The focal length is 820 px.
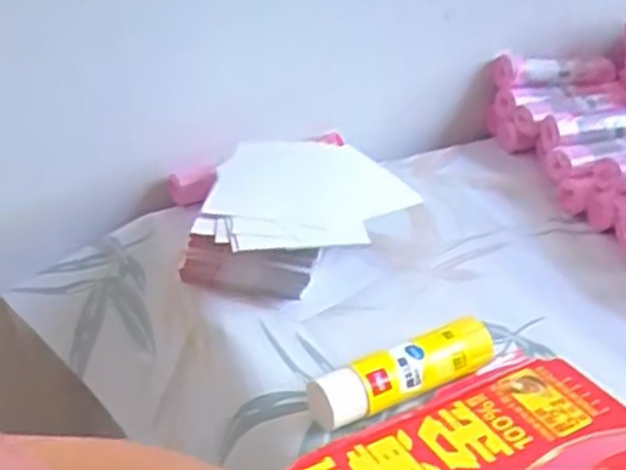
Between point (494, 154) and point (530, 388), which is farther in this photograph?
point (494, 154)

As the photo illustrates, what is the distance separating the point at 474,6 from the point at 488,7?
0.022 m

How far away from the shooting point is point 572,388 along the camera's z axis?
0.445 meters

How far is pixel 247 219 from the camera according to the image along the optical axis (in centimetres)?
49.3

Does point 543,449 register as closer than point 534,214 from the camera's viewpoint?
Yes

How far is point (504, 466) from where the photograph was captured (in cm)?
39.6

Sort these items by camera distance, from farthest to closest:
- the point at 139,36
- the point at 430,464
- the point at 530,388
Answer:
the point at 530,388, the point at 430,464, the point at 139,36

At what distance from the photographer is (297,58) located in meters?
0.469

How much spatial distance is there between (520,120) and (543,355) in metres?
0.257

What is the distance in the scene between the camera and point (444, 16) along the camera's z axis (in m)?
0.558

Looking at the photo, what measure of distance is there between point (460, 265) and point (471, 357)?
12.1 cm

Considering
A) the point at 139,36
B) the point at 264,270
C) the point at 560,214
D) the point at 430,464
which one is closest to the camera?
the point at 139,36

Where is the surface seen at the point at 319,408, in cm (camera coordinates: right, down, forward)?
(0.3, 8.9, 41.8)

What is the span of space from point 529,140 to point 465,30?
115mm

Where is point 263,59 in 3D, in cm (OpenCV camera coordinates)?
(-2.7, -9.5, 44.4)

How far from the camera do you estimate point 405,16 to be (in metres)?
0.517

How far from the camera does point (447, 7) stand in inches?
21.79

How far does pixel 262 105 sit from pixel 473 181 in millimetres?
217

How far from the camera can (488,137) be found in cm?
70.9

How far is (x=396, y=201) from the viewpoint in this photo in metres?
0.521

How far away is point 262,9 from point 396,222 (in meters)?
0.204

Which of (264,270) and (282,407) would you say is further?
(264,270)

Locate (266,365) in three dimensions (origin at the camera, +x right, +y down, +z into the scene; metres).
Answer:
(-0.027, 0.077, 0.478)
